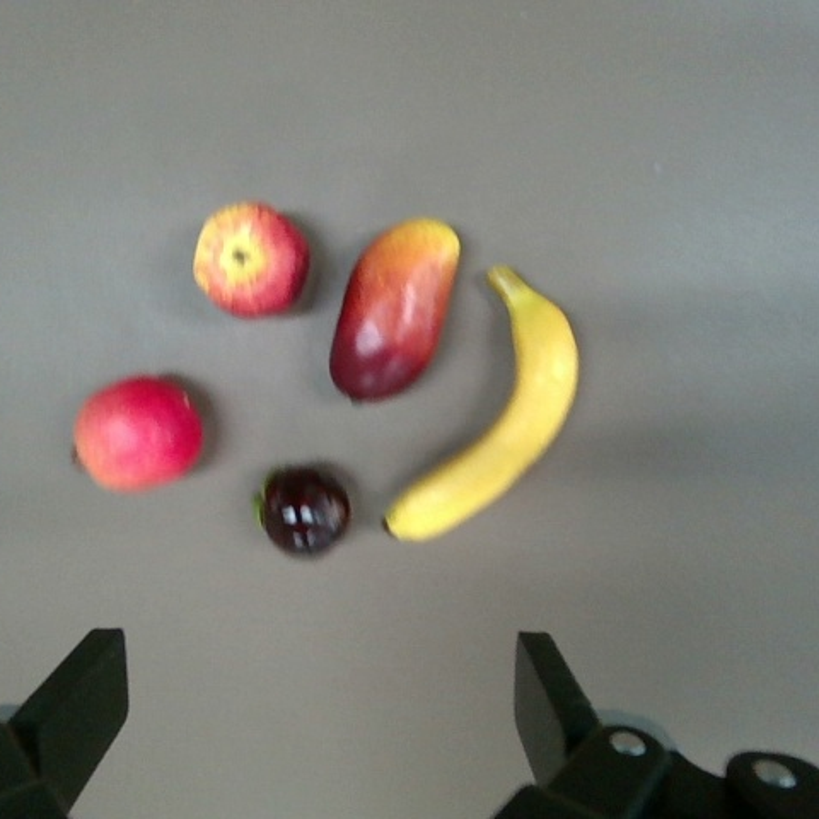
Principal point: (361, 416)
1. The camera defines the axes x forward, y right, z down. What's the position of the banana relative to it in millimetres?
425, 78, 34
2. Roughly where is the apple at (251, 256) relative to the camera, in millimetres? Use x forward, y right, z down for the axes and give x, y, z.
390, -65, -94
